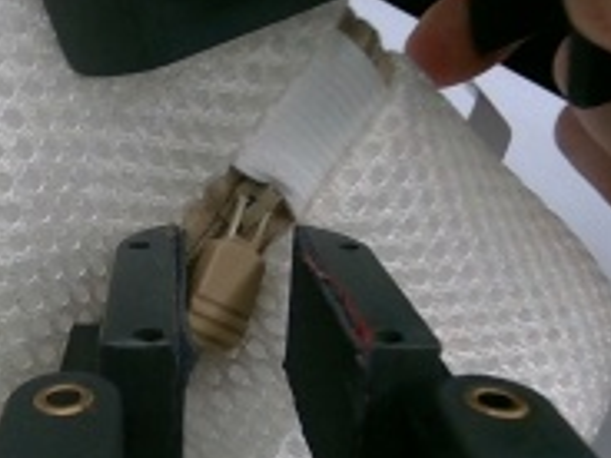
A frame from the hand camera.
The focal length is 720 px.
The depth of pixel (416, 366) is 7.7 cm.
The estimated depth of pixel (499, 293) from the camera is 15.0 cm.
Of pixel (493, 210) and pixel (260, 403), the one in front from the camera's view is pixel (260, 403).
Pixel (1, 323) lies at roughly 11.9 cm from the camera.
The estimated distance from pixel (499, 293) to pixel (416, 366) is 7.7 cm.
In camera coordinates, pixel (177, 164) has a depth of 12.7 cm.
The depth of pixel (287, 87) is 13.1 cm.
